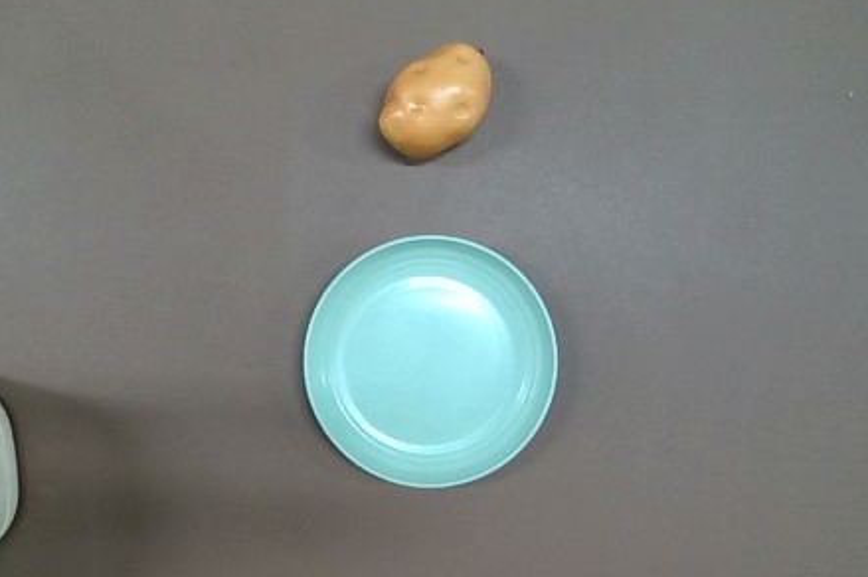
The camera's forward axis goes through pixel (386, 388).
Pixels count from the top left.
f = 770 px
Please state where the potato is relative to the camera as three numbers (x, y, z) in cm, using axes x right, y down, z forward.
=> (3.7, -20.8, 54.6)
